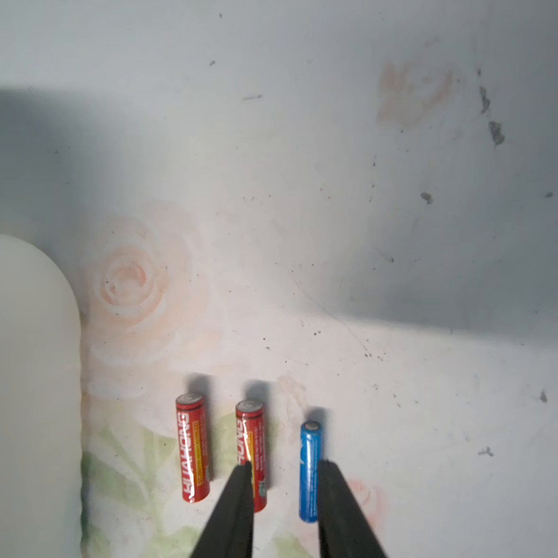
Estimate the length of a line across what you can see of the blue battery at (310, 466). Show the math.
Real size ≈ 4.7 cm
Edges: (309, 523), (311, 420)
Size in the image = √((311 - 309)² + (523 - 420)²) = 103 px
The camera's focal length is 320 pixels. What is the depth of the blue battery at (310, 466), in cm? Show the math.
Distance from the camera = focal length · real size / size in the image = 320 · 4.7 / 103 = 14.6 cm
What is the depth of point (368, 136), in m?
0.13
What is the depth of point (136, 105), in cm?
14.8
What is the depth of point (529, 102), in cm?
12.1
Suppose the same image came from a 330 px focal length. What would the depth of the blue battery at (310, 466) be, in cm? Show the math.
Distance from the camera = focal length · real size / size in the image = 330 · 4.7 / 103 = 15.1 cm
